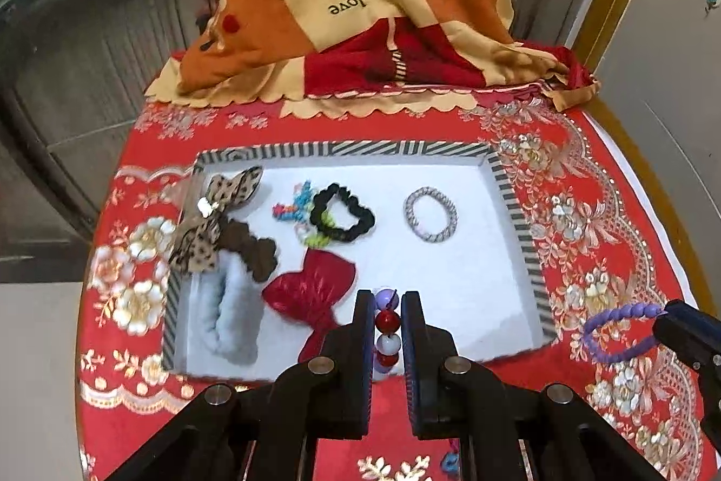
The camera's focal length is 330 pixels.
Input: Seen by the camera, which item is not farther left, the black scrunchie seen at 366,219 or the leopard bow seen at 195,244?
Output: The black scrunchie.
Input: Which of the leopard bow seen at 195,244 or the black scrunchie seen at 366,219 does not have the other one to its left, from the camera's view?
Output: The leopard bow.
